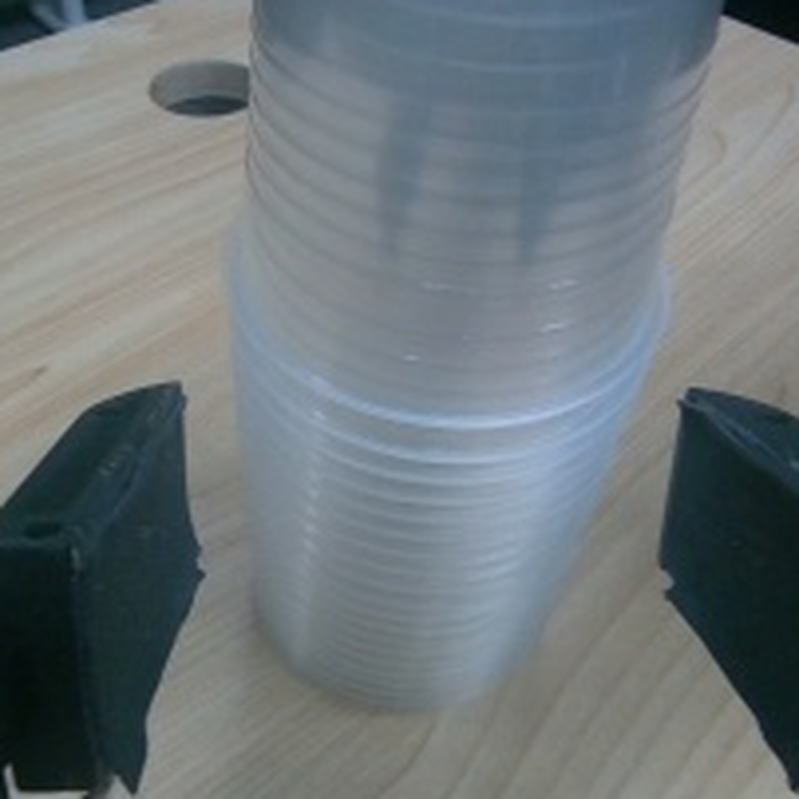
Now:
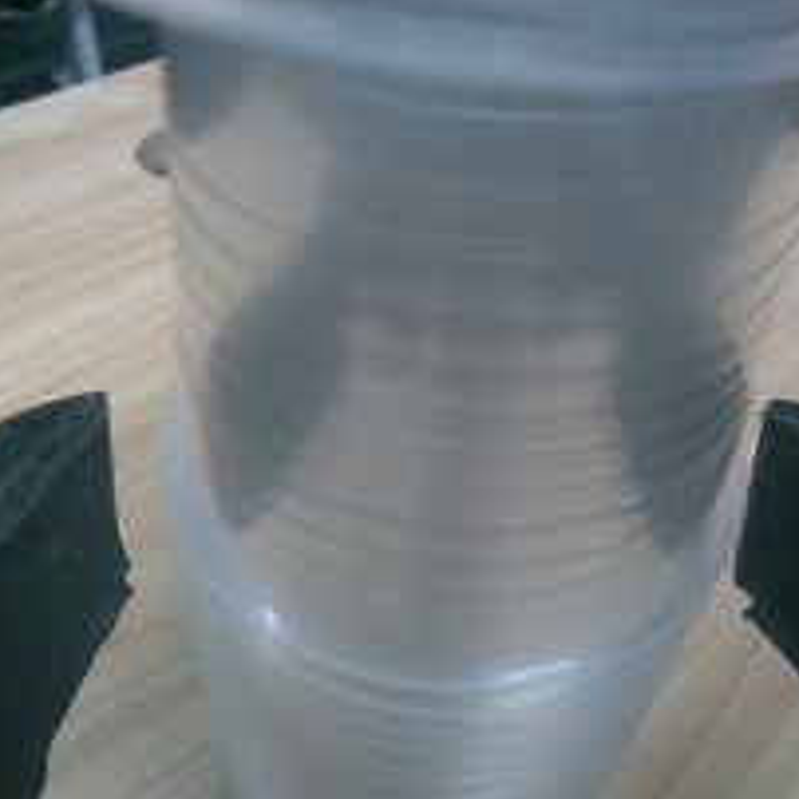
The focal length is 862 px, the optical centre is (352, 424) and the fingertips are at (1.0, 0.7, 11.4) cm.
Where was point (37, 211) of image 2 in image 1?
[61, 142]
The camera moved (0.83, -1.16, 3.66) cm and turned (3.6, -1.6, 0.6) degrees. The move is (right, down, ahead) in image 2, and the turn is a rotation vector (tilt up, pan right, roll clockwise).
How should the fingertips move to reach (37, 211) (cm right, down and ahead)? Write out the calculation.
In image 1: (61, 142)
Lens distortion: small
Corrected for the turn = (61, 142) rotated by (-3.6, 1.6, -0.6) degrees = (90, 206)
Shift in x = 90 - 37 = 53 px
Pixels from centre = 90 - 352 = -262 px
Depth = (focal length × move right - pixels from centre × move ahead) / shift = (862 × 0.83 - (-262) × 3.66) / 53 = (715.46 - (-958.92)) / 53 = 1674.38 / 53 = 31.6 cm
Right of the camera = (x - centre x) × depth / focal length = (37 - 352) × 31.6 / 862 = -11.5 cm
Down from the camera = (y - centre y) × depth / focal length = (211 - 424) × 31.6 / 862 = -7.8 cm
From the fingertips = (right, down, depth) - fingertips = (-11.5, -7.8, 31.6) - (1.0, 0.7, 11.4) = (-12.5, -8.5, 20.2) cm
Would closing now pinch that exact spot? no
